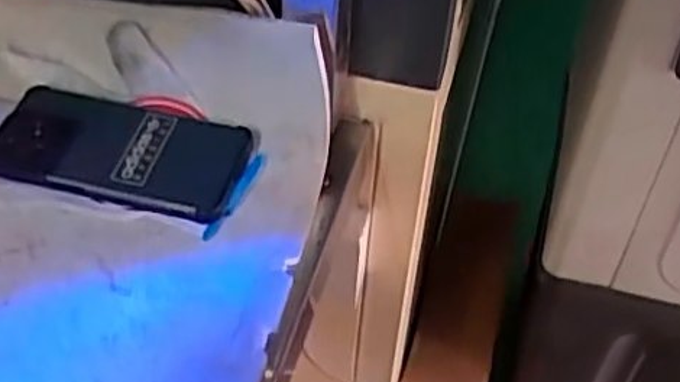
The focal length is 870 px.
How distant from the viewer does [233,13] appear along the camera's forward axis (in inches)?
23.53

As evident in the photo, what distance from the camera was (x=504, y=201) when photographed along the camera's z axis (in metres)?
1.39

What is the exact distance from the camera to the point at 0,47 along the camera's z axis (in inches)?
25.26

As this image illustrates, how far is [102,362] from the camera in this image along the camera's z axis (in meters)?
0.50

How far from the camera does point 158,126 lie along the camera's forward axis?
60.4 cm

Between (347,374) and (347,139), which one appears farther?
(347,374)

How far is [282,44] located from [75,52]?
0.550ft

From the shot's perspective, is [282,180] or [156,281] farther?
[282,180]

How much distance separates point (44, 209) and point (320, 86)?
0.20m

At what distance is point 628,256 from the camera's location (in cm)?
83.2

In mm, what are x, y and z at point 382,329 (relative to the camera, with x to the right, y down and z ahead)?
(41, 130, 825)

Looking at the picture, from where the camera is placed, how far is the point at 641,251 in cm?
82.3

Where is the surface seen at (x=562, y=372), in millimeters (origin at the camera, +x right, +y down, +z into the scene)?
(252, 206, 983)

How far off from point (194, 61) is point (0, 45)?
142 mm

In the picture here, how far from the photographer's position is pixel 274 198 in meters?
0.60

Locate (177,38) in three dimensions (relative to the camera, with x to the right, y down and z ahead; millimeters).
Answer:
(-116, -109, 630)

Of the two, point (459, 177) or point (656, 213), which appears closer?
point (656, 213)

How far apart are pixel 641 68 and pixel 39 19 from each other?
463mm

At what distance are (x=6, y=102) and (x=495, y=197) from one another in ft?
2.92

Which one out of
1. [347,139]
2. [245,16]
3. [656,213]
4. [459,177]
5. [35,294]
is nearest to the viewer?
[35,294]

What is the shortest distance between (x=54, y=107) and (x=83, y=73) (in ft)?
0.13

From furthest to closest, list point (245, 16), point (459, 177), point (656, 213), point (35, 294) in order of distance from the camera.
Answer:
point (459, 177)
point (656, 213)
point (245, 16)
point (35, 294)

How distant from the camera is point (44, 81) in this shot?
64.1 cm
